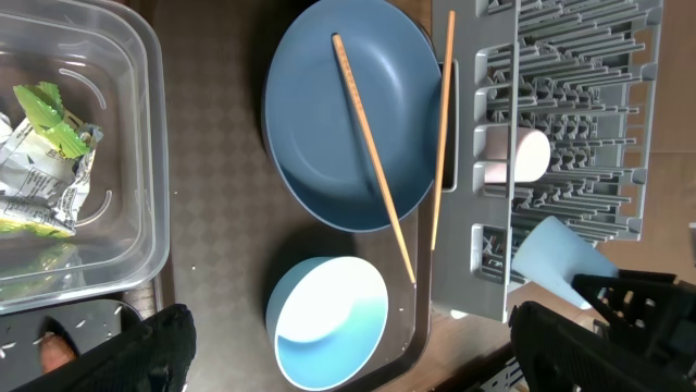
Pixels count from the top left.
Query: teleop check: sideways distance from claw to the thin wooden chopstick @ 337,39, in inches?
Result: From here, 0.5 in to the left.
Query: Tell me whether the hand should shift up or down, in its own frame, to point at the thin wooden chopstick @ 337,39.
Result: Move the gripper up.
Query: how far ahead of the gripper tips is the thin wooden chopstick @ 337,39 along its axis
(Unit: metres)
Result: 0.275 m along the approach axis.
